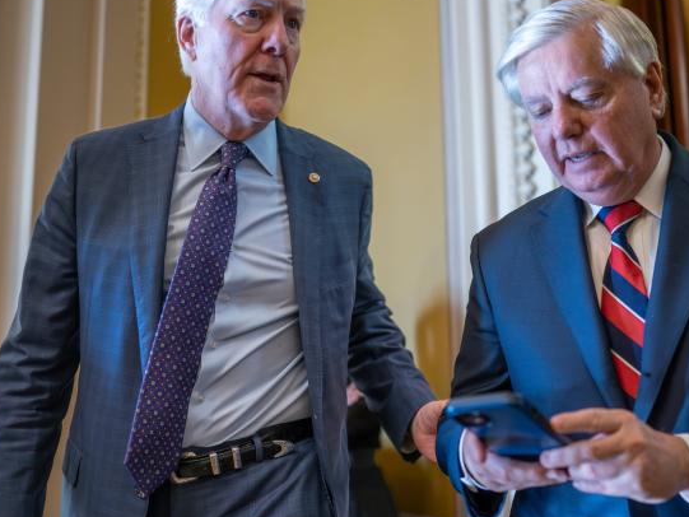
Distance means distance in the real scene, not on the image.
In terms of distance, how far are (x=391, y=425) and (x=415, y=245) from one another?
5.52ft

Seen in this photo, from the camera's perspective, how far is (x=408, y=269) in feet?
10.6

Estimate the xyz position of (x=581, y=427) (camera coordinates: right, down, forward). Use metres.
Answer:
(0.27, 0.19, 0.91)

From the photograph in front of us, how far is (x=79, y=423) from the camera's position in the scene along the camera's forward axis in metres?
1.43

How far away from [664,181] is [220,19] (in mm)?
876

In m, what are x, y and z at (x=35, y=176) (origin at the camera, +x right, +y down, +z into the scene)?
(-1.35, -0.36, 3.53)

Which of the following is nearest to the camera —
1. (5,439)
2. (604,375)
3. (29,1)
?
(604,375)

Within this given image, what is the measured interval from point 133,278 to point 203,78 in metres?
0.44

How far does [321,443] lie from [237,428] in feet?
0.50

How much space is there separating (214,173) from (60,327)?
399 mm

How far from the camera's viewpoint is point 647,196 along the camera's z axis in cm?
125

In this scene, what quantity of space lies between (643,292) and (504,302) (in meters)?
0.22

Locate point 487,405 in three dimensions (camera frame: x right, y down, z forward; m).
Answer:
(0.16, 0.16, 0.89)

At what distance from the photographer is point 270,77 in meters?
1.55

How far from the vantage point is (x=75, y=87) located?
145 inches

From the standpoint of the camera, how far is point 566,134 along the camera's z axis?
1228mm

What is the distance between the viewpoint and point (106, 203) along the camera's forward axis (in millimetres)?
1470

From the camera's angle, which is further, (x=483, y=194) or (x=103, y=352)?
(x=483, y=194)

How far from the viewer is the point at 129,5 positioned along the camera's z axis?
151 inches

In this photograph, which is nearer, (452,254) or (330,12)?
(452,254)

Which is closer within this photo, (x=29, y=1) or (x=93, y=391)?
(x=93, y=391)

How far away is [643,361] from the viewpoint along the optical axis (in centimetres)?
110

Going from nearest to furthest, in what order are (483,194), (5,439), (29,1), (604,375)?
(604,375), (5,439), (483,194), (29,1)
